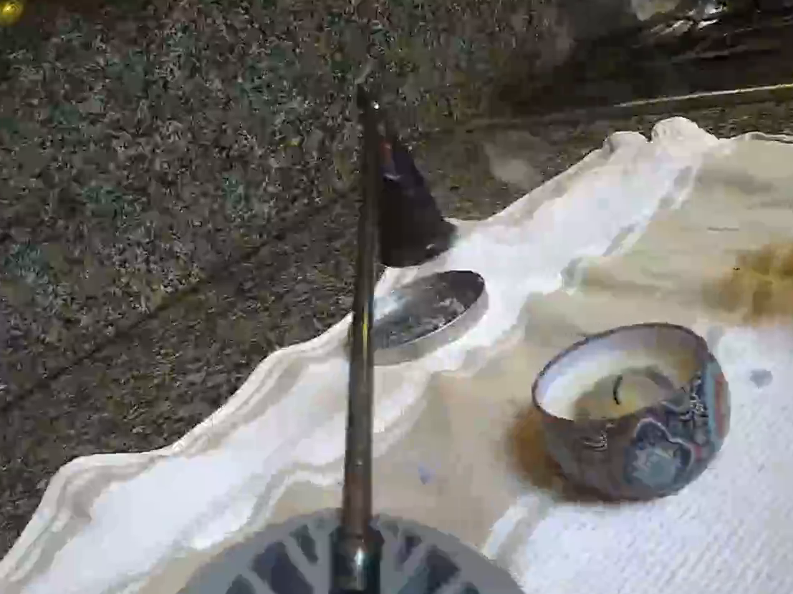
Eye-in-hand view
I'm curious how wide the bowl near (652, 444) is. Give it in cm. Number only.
5.8
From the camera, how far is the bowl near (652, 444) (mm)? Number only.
200
